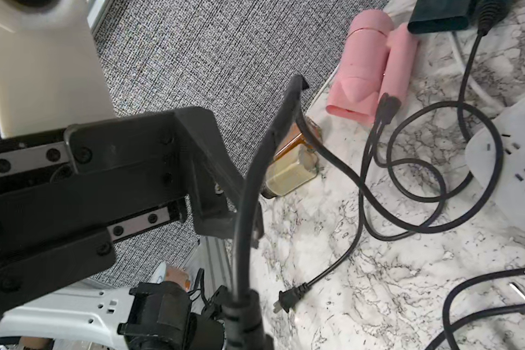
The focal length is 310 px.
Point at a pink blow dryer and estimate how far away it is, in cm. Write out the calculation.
Pixel: (380, 50)
Edges: (358, 122), (390, 20)
Size in pixels = √((390 - 358)² + (122 - 20)²) = 107 px
Actual size ≈ 15.3 cm
Depth = focal length · actual size / size in pixels = 310 · 15.3 / 107 = 44.3 cm
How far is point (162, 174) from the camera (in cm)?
16.0
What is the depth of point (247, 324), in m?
0.07
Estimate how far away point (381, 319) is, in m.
0.31
